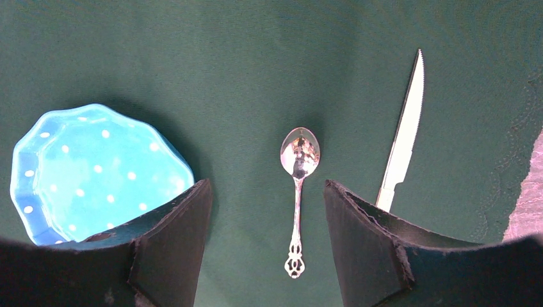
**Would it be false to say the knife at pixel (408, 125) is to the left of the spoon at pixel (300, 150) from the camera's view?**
yes

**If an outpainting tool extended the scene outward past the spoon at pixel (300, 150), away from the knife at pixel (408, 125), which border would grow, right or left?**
left

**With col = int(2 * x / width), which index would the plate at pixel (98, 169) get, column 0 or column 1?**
column 0

